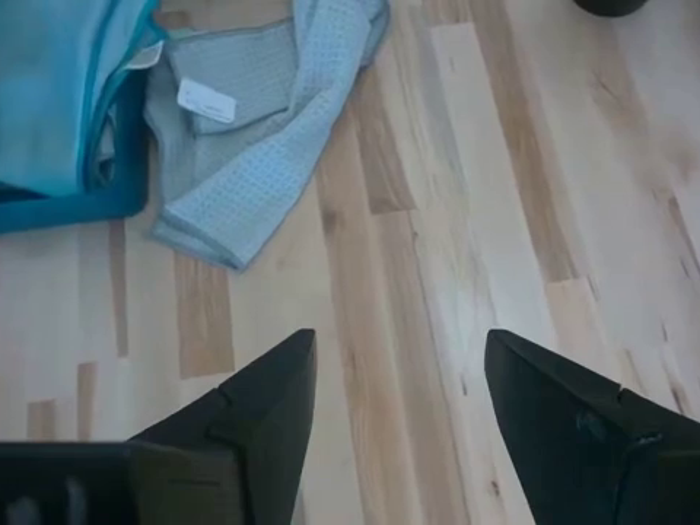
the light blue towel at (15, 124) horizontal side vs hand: Left
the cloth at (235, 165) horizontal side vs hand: Left
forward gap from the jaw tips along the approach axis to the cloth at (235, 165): 31.3 centimeters
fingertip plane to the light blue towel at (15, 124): 31.2 centimeters
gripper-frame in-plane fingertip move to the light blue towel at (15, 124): Left 29.6 centimeters; up 2.9 centimeters
